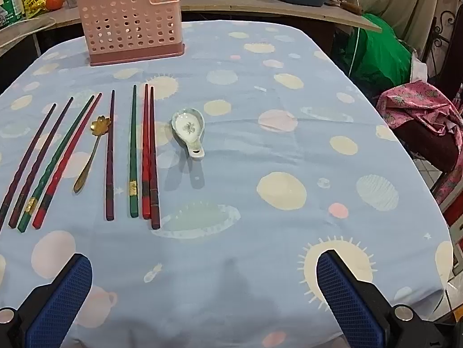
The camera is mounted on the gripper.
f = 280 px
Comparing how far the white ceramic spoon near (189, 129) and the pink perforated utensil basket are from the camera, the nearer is the white ceramic spoon.
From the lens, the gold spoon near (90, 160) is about 29 cm away.
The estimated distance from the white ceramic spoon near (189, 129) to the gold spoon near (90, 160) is 12 cm.
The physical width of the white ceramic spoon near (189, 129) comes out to 3 cm.
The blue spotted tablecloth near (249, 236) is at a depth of 22 cm.
